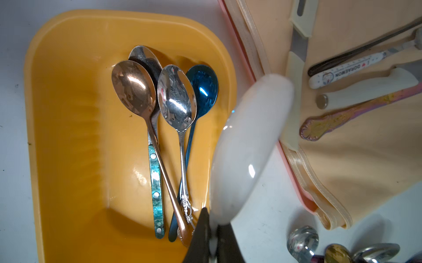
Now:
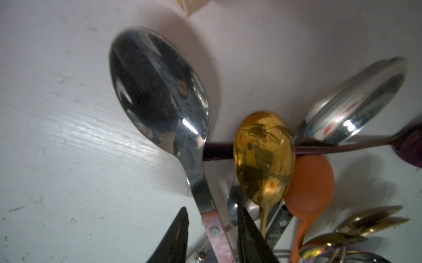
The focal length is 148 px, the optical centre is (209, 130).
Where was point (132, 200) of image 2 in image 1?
out of view
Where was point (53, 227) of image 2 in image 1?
out of view
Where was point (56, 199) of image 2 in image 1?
out of view
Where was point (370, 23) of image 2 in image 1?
[378, 219]
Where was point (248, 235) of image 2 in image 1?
on the gripper
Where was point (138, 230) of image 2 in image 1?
out of view
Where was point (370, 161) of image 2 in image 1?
out of view
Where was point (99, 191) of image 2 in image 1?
out of view
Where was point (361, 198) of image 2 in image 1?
out of view
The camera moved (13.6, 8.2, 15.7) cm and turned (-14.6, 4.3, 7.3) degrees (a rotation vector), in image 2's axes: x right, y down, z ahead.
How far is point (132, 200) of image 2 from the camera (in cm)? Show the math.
Match in image 1: out of view, so can't triangulate
Estimated depth ≈ 10.1 cm
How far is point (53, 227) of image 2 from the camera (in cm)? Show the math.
Match in image 1: out of view, so can't triangulate
Estimated depth ≈ 10.0 cm
